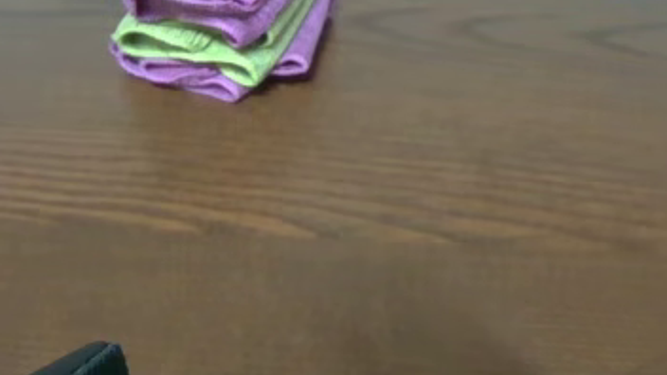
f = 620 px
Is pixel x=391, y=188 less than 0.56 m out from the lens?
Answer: Yes.
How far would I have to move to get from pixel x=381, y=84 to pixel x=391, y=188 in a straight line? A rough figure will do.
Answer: 0.11 m.
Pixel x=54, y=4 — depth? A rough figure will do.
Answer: 0.54 m.
